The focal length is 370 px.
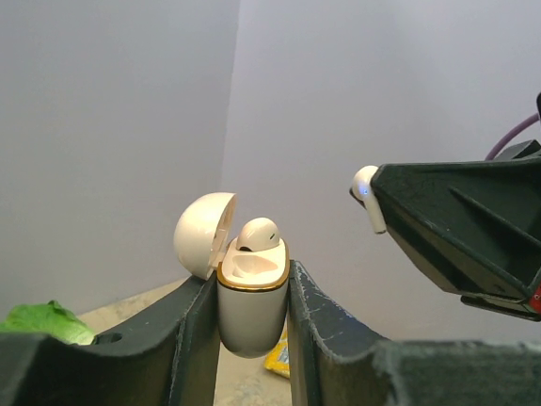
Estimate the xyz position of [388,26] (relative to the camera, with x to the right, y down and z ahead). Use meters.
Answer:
(0.209, -0.312, 0.652)

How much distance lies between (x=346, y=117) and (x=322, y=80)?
0.093m

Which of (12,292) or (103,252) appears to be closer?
(12,292)

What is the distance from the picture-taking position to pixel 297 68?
768 millimetres

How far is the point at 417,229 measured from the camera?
163mm

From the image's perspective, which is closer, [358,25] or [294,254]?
[358,25]

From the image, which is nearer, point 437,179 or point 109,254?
point 437,179

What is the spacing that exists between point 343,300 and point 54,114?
63.1cm

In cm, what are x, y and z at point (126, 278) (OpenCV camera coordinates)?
(-30.4, 15.9, 77.2)

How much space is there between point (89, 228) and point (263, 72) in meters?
0.485

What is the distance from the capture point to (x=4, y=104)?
521 mm

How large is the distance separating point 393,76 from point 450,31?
0.109 metres

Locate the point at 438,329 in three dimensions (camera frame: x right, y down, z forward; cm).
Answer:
(30.8, 23.1, 65.6)

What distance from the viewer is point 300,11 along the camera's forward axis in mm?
748

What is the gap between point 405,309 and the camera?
689 mm

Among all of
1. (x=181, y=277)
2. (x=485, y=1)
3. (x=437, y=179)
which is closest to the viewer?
(x=437, y=179)

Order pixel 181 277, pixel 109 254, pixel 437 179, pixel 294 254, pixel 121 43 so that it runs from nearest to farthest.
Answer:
pixel 437 179, pixel 121 43, pixel 109 254, pixel 294 254, pixel 181 277

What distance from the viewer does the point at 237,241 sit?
0.132 metres

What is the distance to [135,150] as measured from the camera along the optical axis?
2.337 feet

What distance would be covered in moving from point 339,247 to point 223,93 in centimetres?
44.0

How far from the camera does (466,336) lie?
0.631m

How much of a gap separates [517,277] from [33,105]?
2.076 ft

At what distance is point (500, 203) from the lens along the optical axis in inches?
6.54
